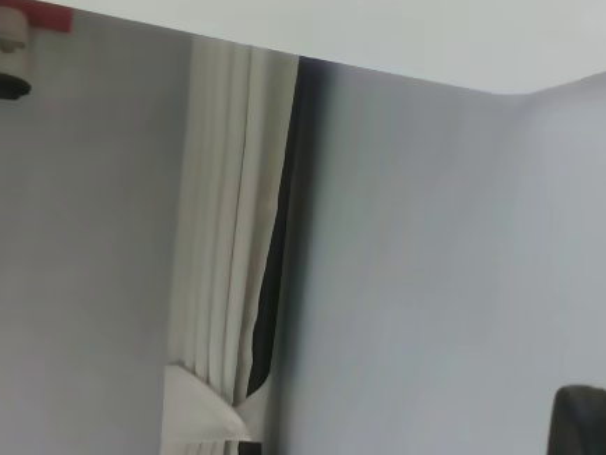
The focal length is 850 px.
1. What is the distance between the camera and pixel (41,447)? Use centimetres.
116.5cm
2. Where along the depth axis is the gathered curtain located at (222,299), counting from the camera? Use centimetres.
109.5cm
3. Looking at this photo, what's the depth of pixel (4,316)? Use centimetres.
116.2cm
